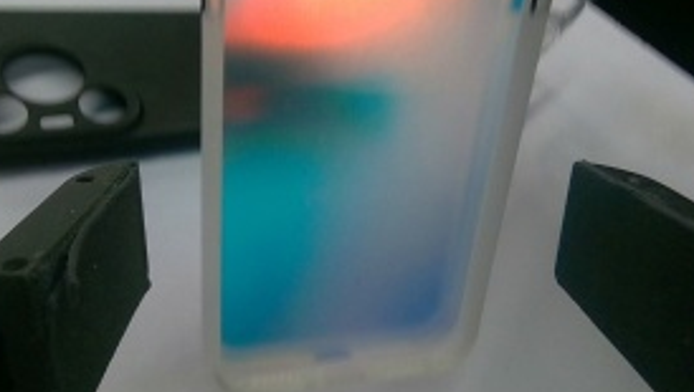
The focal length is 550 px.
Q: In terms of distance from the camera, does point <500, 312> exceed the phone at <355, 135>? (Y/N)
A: Y
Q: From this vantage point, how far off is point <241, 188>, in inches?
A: Somewhere near 4.8 inches.
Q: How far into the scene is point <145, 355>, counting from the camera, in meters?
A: 0.167 meters from the camera.
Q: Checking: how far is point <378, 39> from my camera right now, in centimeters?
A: About 11.8 centimeters.
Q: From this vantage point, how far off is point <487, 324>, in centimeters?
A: About 23.0 centimeters from the camera.
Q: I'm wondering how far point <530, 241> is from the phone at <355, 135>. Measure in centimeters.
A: The distance is about 17.0 centimeters.
